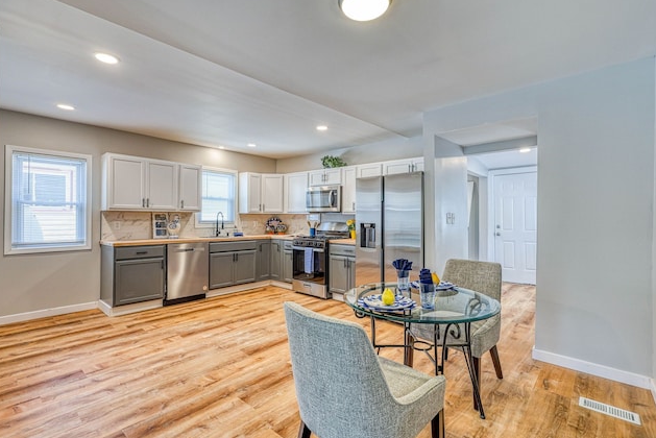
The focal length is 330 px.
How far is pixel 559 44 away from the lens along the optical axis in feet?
7.41

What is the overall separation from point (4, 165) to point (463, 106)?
17.2 ft

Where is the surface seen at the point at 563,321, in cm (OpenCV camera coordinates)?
(203, 88, 281)

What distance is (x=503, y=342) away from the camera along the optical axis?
10.9 feet

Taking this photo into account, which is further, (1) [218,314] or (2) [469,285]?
(1) [218,314]

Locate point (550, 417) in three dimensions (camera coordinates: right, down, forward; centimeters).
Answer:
(143, 128, 210)

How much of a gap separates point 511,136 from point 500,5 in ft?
7.07

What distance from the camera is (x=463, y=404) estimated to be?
2.25 metres

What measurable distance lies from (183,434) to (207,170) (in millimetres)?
4477

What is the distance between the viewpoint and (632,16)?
6.39 feet

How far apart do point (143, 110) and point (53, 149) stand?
1448mm

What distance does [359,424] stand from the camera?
1250 millimetres

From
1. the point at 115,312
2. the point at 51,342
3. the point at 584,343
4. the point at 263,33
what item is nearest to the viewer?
the point at 263,33

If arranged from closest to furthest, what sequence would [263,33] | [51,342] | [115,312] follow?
[263,33] → [51,342] → [115,312]

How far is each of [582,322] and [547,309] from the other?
10.1 inches

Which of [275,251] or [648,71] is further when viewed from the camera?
[275,251]

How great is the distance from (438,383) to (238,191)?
17.4 ft

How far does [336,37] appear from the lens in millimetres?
2195

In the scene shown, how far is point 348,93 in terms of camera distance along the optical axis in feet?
10.5

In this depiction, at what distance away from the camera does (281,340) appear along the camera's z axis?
3.35 metres

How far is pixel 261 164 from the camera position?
6607 mm

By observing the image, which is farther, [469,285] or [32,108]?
[32,108]

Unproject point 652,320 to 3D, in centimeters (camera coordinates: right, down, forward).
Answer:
(241, 75, 242)
